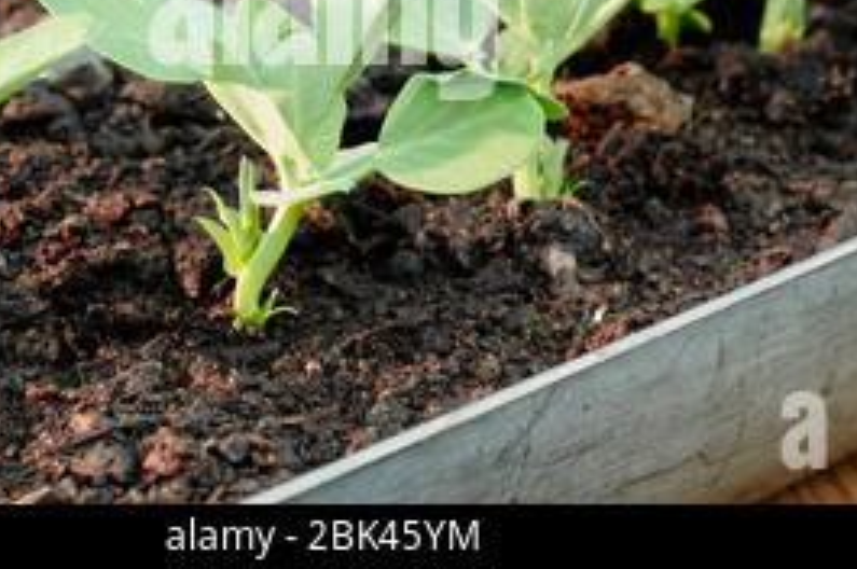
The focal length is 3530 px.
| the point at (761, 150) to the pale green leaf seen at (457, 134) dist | 4 inches |
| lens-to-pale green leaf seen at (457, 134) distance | 17 inches |
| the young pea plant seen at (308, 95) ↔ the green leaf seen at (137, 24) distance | 1 inch |
